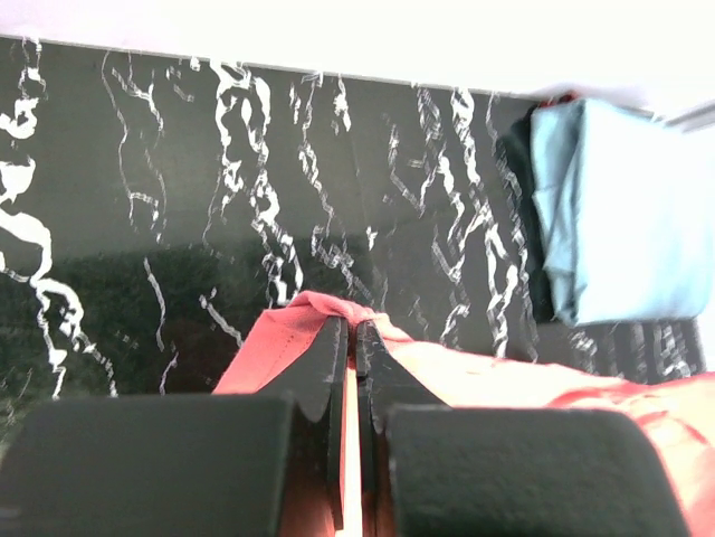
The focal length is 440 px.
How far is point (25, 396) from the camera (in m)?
0.220
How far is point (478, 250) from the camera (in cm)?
39.8
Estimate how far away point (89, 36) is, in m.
0.249
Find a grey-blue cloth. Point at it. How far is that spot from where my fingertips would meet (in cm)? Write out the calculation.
Where the fingertips would meet: pixel (353, 329), depth ≈ 14.9 cm
Grey-blue cloth: pixel (621, 196), depth ≈ 44.4 cm
Forward = object depth - fingertip depth = 44.4 - 14.9 = 29.5 cm
Right of the fingertips ≈ 27.2 cm
Down from the fingertips ≈ -9.8 cm
Distance = √(forward² + right² + down²) = √(29.5² + 27.2² + (-9.8)²) = 41.3 cm
